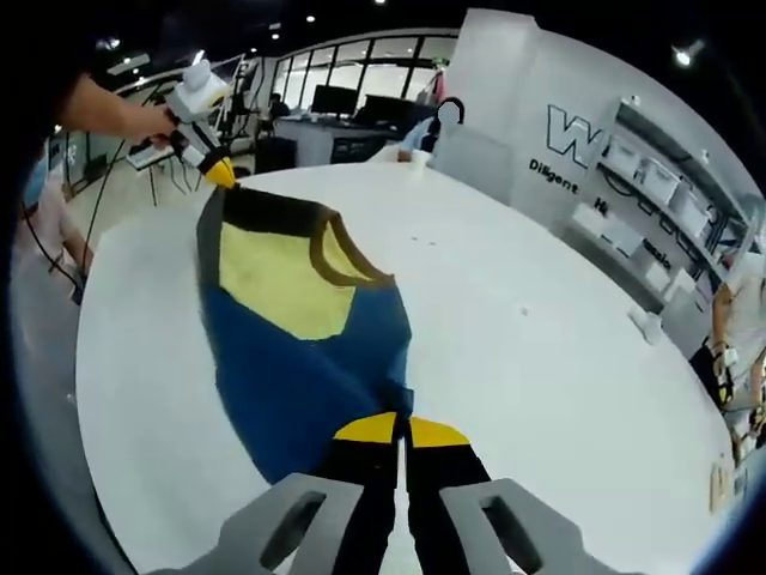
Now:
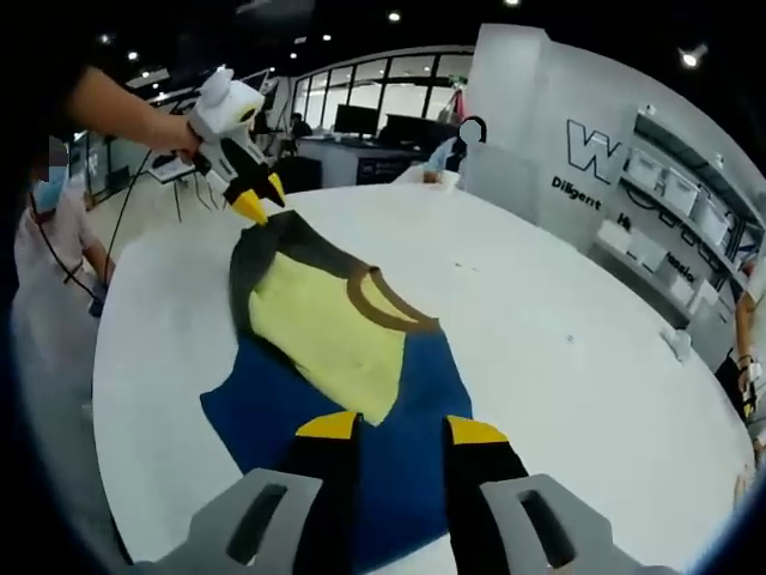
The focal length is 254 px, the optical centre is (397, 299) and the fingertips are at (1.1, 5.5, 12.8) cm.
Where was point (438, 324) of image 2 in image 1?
[393, 280]
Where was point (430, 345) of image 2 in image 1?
[381, 299]
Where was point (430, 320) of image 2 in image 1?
[385, 276]
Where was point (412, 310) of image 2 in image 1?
[367, 265]
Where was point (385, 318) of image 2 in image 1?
[340, 276]
